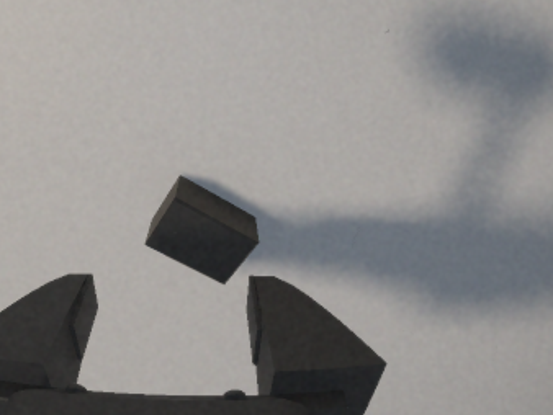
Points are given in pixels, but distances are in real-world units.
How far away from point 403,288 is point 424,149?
0.08 m

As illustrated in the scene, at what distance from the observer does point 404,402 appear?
0.27m

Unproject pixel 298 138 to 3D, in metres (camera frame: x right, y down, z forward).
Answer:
(0.009, -0.028, 0.165)

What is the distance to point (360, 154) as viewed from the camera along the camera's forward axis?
0.17m

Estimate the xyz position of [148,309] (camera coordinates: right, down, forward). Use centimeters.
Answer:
(-6.4, 5.2, 19.9)

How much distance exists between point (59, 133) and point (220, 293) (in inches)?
4.17

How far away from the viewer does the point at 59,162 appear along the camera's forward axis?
156 mm

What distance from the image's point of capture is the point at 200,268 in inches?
6.40

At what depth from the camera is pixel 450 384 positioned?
26.2 cm

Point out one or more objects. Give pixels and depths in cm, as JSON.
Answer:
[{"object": "block", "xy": [202, 231], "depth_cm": 15.4}]

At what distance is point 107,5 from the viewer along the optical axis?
130 mm

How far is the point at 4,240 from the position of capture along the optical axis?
17.0 centimetres

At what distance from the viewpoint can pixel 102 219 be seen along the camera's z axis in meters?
0.17
